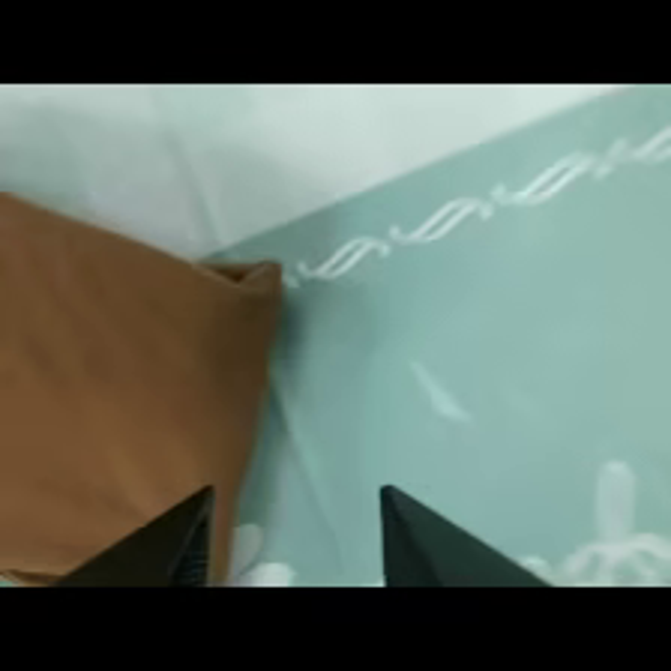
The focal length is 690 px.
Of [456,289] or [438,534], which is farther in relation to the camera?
[456,289]

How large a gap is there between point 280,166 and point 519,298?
97 millimetres

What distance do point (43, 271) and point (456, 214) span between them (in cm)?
16.1

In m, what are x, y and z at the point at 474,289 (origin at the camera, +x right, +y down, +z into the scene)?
(0.062, -0.028, 0.230)

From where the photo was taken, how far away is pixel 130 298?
26.7 centimetres

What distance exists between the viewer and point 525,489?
0.776ft

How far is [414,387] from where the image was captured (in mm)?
247

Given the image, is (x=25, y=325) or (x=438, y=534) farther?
(x=25, y=325)

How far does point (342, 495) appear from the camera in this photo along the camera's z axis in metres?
0.267

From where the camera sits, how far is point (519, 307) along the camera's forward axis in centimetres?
22.6

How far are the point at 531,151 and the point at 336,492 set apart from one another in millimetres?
140

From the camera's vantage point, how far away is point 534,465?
0.766 feet

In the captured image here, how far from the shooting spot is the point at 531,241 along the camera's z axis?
221mm

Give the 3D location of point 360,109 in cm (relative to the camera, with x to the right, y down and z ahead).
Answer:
(2.4, -9.1, 23.6)

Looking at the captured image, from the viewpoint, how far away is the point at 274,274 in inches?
9.92

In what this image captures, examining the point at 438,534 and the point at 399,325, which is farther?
the point at 399,325

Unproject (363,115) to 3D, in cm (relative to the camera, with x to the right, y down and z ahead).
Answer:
(2.5, -8.9, 23.6)

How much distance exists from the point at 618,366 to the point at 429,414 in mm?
64

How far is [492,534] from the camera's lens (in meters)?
0.245

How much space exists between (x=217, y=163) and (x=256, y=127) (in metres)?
0.020

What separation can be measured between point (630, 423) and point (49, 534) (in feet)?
0.759
